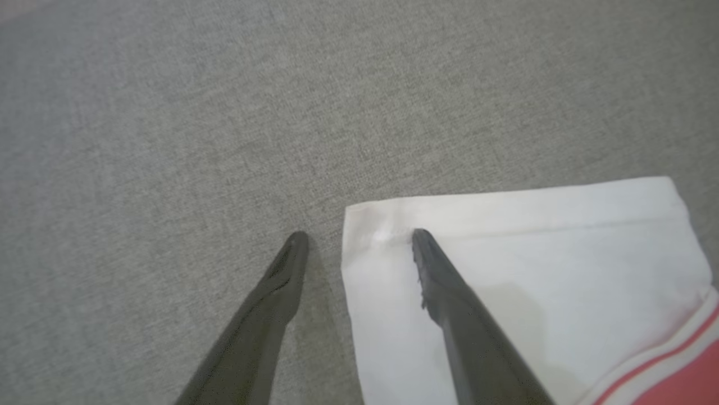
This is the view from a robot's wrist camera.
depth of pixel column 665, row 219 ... 106 mm
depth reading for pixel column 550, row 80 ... 112 mm
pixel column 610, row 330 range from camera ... 103 mm
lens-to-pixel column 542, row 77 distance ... 112 mm
